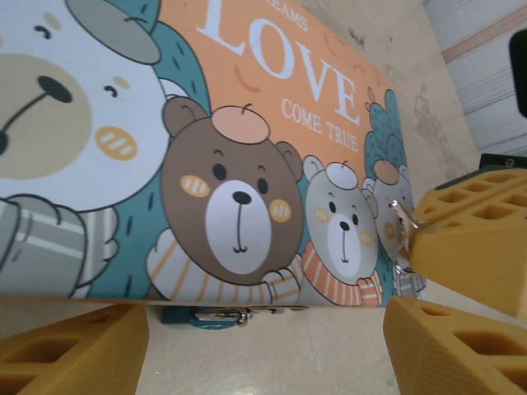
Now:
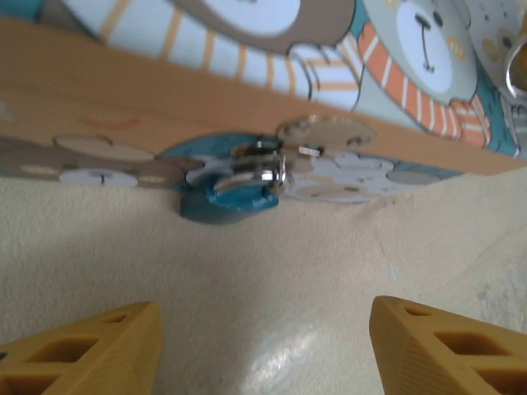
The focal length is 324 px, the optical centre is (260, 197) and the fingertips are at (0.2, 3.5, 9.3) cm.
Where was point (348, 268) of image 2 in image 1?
[283, 362]
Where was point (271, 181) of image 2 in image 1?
[238, 319]
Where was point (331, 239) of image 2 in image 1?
[271, 337]
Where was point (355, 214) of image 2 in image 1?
[292, 315]
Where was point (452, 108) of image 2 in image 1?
[357, 285]
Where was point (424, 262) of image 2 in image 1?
[345, 354]
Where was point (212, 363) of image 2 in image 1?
out of view
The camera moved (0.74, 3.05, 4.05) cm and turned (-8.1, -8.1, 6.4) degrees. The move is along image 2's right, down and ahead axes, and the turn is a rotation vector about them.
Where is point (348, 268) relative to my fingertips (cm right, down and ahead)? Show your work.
Match in image 1: (283, 362)
Lens distortion: small
Without the rotation = (283, 362) rotated by (8.1, 8.1, -6.4) degrees = (342, 305)
Disparity in y = 305 − 268 = 37 px
Pixels from centre = 305 − 197 = 108 px
Depth = (focal length × move down − pixels from centre × move ahead) ÷ disparity = (324 × 3.05 − 108 × 4.05) ÷ 37 = (988.2 − 437.4) ÷ 37 = 550.8 ÷ 37 = 14.9 cm
Right of the camera = (x − centre x) × depth ÷ focal length = (348 − 260) × 14.9 ÷ 324 = 4.0 cm
Down from the camera = (y − centre y) × depth ÷ focal length = (268 − 197) × 14.9 ÷ 324 = 3.3 cm
Offset = (right, down, depth) − fingertips = (4.0, 3.3, 14.9) − (0.2, 3.5, 9.3) = (3.8, -0.2, 5.6) cm
Between the fingers? no
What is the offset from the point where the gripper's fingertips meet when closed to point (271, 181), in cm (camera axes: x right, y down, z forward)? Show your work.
Match in image 1: (238, 319)
Lens distortion: small
Without the rotation = (238, 319) rotated by (8.1, 8.1, -6.4) degrees = (295, 268)
Disparity in y = 268 − 181 = 87 px
Pixels from centre = 268 − 197 = 71 px
Depth = (focal length × move down − pixels from centre × move ahead) ÷ disparity = (324 × 3.05 − 71 × 4.05) ÷ 87 = (988.2 − 287.55) ÷ 87 = 700.65 ÷ 87 = 8.1 cm
Right of the camera = (x − centre x) × depth ÷ focal length = (271 − 260) × 8.1 ÷ 324 = 0.3 cm
Down from the camera = (y − centre y) × depth ÷ focal length = (181 − 197) × 8.1 ÷ 324 = -0.4 cm
Offset = (right, down, depth) − fingertips = (0.3, -0.4, 8.1) − (0.2, 3.5, 9.3) = (0.1, -3.9, -1.2) cm
Between the fingers? no
